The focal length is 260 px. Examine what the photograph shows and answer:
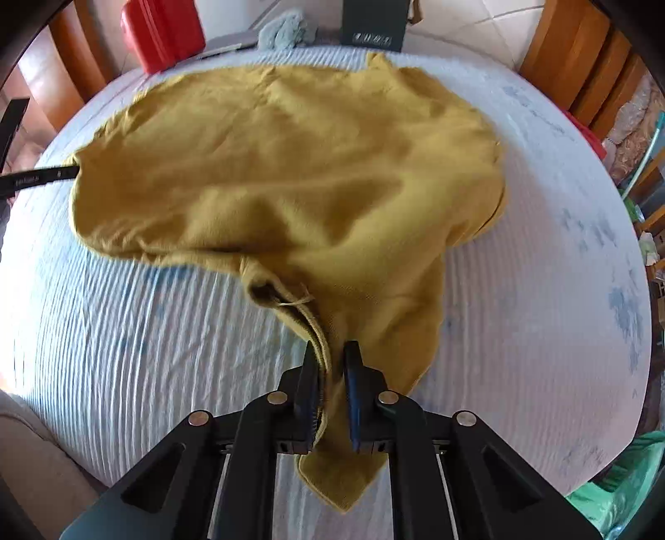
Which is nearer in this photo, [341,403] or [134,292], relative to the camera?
[341,403]

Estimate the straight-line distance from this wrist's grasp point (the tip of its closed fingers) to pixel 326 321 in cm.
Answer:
1.7

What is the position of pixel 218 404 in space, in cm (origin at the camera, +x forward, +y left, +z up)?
(13.3, 6.9, -7.6)

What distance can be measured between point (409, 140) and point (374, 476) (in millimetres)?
257

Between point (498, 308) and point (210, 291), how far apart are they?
200 mm

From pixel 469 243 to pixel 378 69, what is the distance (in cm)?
25.3

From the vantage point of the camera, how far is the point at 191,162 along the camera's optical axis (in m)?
0.196

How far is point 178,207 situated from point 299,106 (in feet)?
0.515

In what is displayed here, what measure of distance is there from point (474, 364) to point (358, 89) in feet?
0.983

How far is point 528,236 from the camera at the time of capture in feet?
0.575

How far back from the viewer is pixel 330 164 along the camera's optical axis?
0.189m

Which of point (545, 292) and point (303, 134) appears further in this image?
point (303, 134)

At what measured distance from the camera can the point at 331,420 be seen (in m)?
0.116

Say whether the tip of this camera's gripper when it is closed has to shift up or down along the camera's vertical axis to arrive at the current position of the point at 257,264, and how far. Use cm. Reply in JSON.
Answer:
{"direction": "up", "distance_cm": 4.6}

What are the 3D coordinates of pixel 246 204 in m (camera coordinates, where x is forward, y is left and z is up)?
(0.149, 0.052, 0.048)

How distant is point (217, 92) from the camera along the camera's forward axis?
0.256 m

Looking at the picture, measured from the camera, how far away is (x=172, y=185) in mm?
187

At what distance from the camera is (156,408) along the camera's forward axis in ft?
0.424

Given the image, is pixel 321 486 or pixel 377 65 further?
pixel 377 65

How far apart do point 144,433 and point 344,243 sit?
192mm

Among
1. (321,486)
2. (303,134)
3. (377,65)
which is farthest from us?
(377,65)

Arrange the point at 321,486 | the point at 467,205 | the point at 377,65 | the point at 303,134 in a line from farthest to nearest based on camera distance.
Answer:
the point at 377,65 > the point at 303,134 > the point at 467,205 > the point at 321,486

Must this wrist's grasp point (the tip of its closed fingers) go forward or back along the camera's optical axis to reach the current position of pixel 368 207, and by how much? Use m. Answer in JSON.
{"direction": "forward", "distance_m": 0.022}

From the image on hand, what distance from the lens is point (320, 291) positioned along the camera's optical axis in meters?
0.134

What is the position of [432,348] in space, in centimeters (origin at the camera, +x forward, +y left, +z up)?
(14.0, -6.0, -4.0)

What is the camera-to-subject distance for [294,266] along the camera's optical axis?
0.142m

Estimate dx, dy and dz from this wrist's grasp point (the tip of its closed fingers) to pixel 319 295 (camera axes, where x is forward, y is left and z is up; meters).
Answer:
(0.004, 0.007, 0.029)
